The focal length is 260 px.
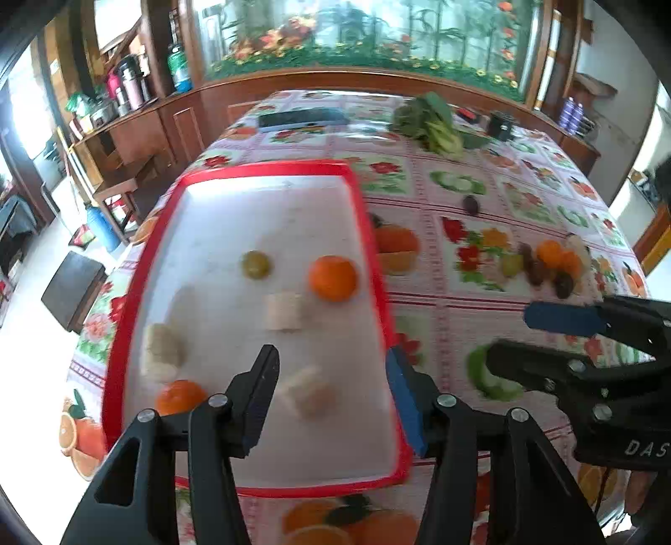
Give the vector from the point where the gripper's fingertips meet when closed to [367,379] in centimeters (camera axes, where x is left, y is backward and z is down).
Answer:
(-2.3, -3.2, 2.9)

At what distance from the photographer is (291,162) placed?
26.2 centimetres

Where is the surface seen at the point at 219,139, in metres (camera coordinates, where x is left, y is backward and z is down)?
(0.197, -0.368, -0.250)

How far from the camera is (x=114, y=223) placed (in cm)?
106.2

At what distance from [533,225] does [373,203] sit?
8.72 inches

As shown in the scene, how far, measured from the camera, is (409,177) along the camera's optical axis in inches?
11.83

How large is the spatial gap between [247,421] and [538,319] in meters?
0.167

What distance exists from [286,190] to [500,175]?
0.331 metres

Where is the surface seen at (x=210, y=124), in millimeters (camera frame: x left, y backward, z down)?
(669, -1101, -870)

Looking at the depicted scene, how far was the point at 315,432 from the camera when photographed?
142 mm

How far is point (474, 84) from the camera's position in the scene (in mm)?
880

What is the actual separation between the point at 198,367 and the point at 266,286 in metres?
0.083

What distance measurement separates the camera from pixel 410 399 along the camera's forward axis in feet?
0.266

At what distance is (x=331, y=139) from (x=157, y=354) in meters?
0.372

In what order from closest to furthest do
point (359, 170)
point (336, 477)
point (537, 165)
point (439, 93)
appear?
point (336, 477) < point (359, 170) < point (537, 165) < point (439, 93)

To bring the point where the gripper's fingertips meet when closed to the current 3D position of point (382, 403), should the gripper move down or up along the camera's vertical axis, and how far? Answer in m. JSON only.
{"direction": "down", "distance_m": 0.043}

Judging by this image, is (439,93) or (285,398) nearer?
(285,398)

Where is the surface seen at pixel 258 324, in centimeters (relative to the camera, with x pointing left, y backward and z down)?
(5.5, -18.4, 3.0)

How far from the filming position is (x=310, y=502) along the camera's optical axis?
117mm

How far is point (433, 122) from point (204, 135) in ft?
4.294

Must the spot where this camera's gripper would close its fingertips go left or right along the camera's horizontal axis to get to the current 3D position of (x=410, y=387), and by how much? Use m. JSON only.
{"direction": "right", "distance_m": 0.028}

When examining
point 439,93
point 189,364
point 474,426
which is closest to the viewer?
point 474,426

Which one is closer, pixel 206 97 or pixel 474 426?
pixel 474 426

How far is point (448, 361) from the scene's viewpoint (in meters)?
0.173

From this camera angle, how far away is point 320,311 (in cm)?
19.1

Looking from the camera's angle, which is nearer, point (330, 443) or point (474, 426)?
point (474, 426)

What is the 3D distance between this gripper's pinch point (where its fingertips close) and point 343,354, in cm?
4.5
